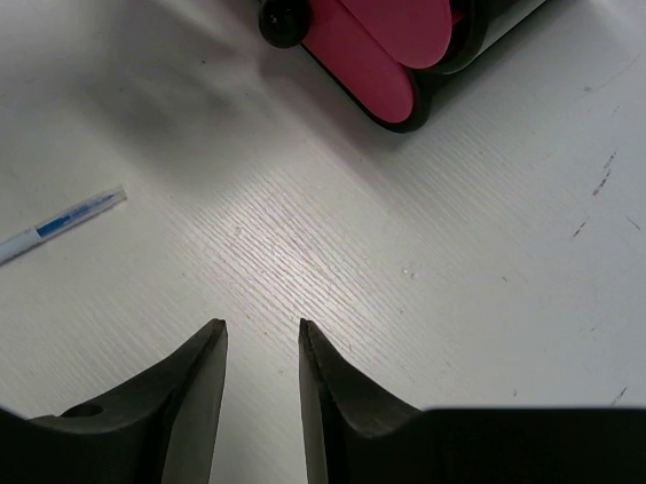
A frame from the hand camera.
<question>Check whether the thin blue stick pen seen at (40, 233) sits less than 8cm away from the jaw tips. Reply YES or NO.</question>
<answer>NO</answer>
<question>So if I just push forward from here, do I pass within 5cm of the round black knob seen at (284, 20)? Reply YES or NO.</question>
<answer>YES</answer>
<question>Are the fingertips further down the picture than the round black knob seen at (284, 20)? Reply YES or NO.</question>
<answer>YES</answer>
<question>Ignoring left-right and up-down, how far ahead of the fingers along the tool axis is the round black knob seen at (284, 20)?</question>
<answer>Approx. 185mm</answer>
